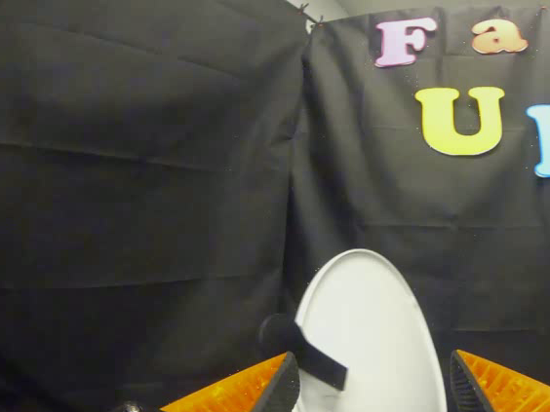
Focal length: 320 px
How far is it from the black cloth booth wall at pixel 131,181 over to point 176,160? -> 17.5cm.
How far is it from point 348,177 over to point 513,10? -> 121.2cm.
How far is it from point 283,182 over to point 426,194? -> 55.8cm.
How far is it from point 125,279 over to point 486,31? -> 168.9cm.
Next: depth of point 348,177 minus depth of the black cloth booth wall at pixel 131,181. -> 23.9cm.
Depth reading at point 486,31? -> 94.7cm.
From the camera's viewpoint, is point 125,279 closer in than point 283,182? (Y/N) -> Y.
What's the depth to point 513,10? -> 88.4cm.
